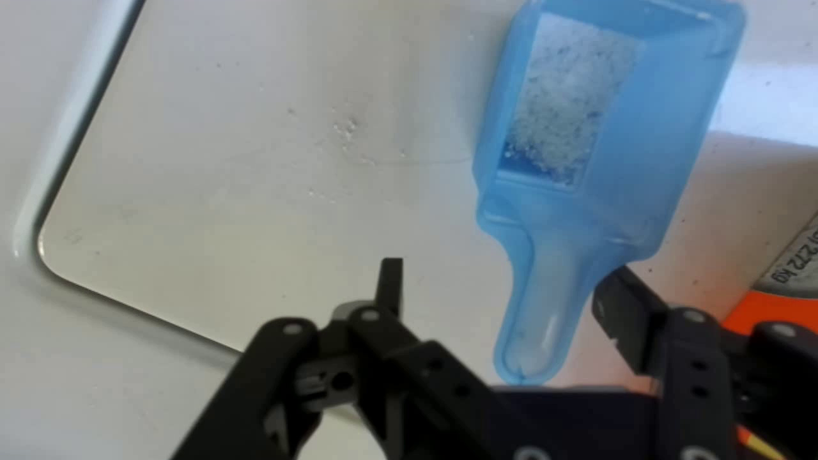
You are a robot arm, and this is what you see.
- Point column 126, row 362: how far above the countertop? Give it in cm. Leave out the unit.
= 0.0
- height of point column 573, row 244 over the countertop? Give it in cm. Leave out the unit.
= 4.0
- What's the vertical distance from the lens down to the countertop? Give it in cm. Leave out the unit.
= 17.3
